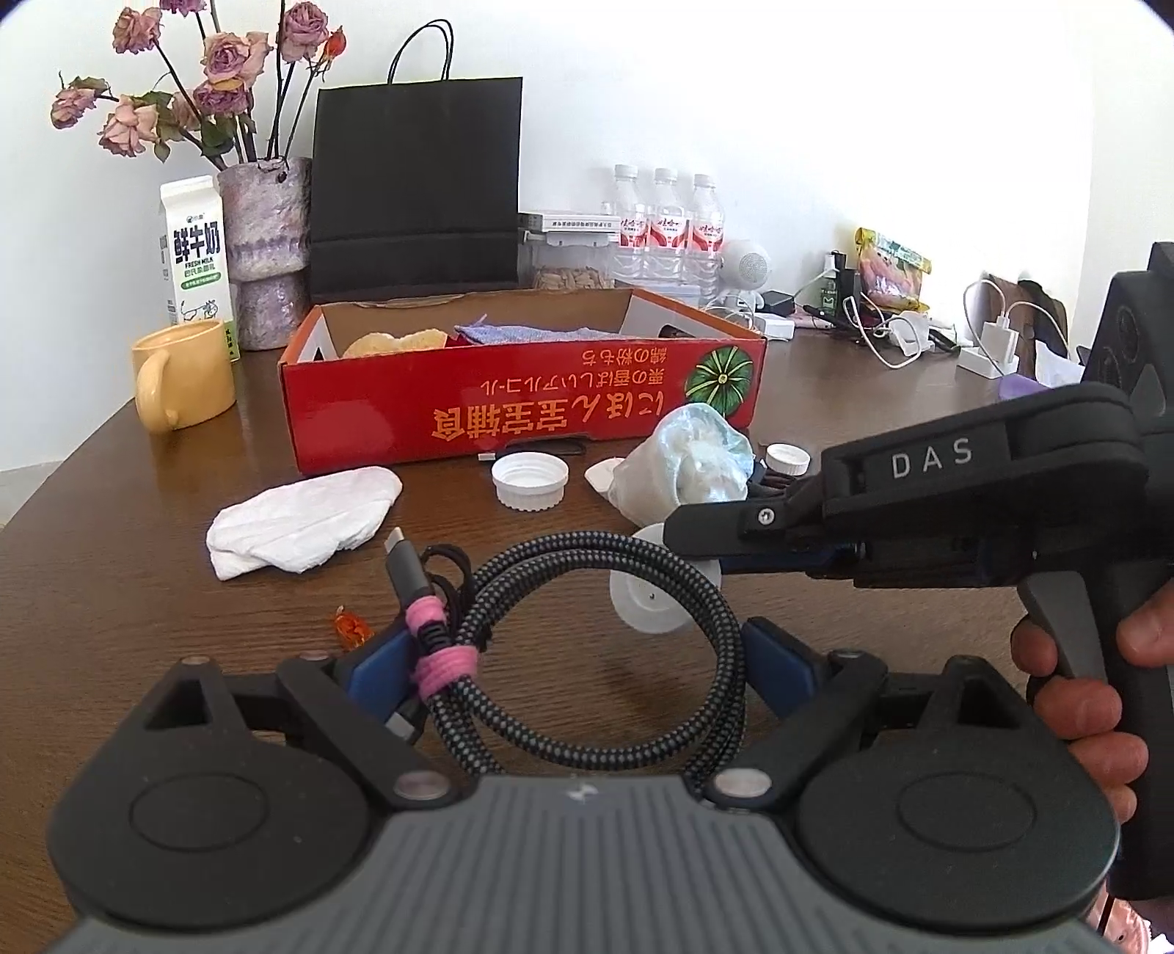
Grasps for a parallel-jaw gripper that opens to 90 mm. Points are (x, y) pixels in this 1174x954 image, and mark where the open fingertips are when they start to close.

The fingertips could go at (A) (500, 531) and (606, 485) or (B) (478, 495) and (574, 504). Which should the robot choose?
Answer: B

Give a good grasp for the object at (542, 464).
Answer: [[473, 491], [584, 491]]

